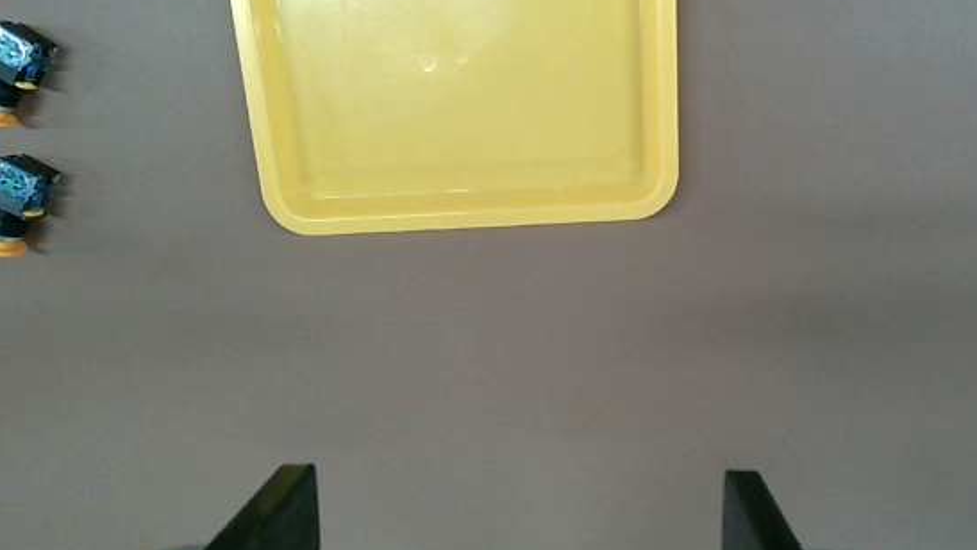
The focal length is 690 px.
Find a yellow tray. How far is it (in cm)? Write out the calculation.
Position in the image: (454, 36)
Opposite edges: (242, 60), (674, 37)
Size in pixels = √((674 - 242)² + (60 - 37)²) = 433 px
Actual size ≈ 33.2 cm
Depth = focal length · actual size / size in pixels = 690 · 33.2 / 433 = 52.9 cm
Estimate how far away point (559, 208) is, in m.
0.56
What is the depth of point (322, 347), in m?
0.62
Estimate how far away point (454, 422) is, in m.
0.63
